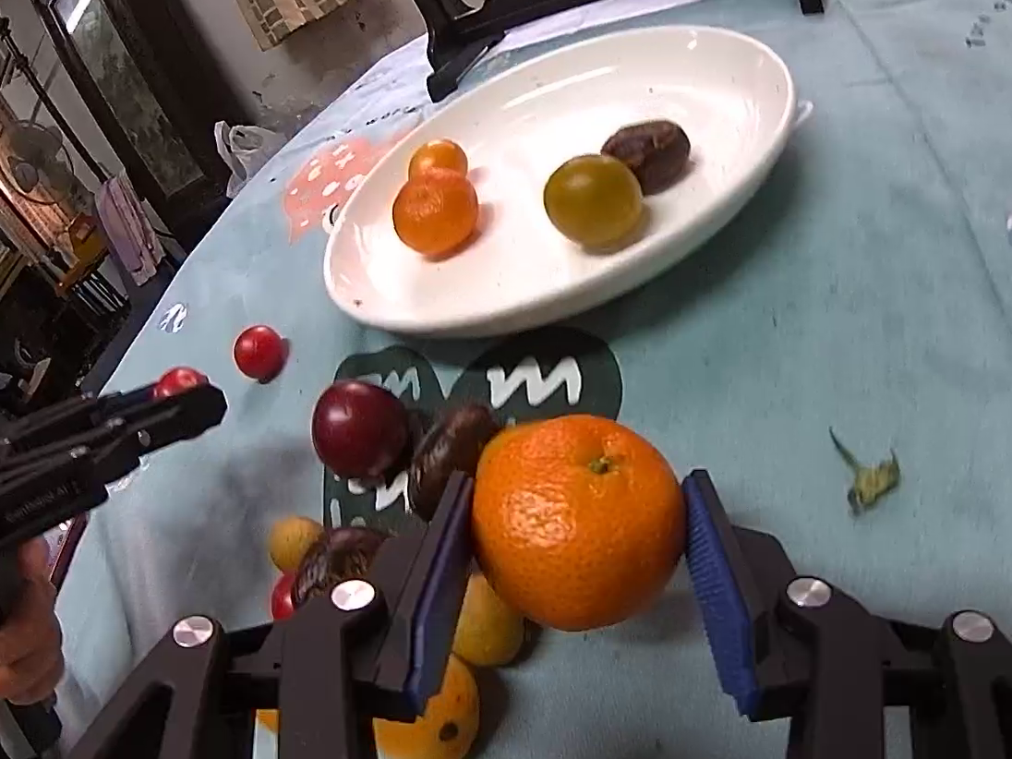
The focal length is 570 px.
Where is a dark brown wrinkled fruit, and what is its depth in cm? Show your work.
Location: (655, 150)
Endpoints: (627, 126), (680, 177)
Size in the image = √((680 - 627)² + (177 - 126)²) = 74 px
Real size ≈ 3.4 cm
Distance from the camera = focal length × real size / size in the image = 570 × 3.4 / 74 = 26.2 cm
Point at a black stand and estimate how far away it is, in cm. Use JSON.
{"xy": [460, 33], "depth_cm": 50.5}
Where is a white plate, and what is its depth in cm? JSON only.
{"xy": [547, 112], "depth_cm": 35.4}
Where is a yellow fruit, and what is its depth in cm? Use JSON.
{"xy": [439, 738], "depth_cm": 11.8}
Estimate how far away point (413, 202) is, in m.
0.27
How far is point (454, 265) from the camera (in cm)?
27.3
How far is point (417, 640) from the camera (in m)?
0.07
